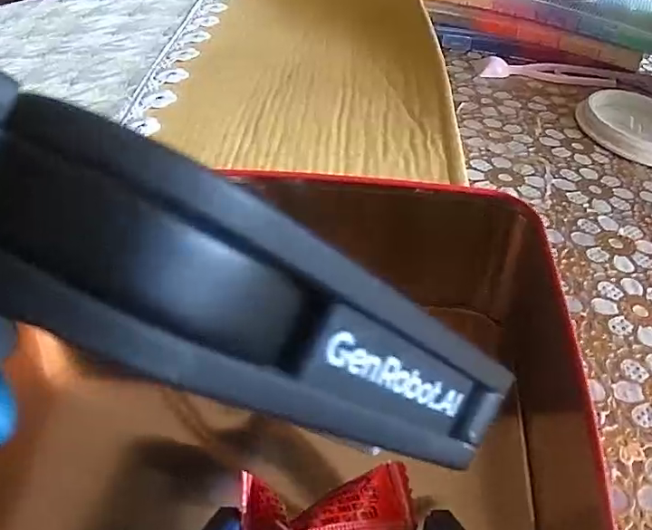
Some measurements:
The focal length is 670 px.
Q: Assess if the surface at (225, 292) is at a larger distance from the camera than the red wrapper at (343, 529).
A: Nope
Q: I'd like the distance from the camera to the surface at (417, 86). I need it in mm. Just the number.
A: 397
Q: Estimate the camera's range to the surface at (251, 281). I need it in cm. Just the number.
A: 6.5
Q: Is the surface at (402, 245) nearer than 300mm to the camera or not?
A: Yep
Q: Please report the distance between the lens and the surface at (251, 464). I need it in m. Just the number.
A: 0.204
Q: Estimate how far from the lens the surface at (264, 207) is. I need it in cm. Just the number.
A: 6.3
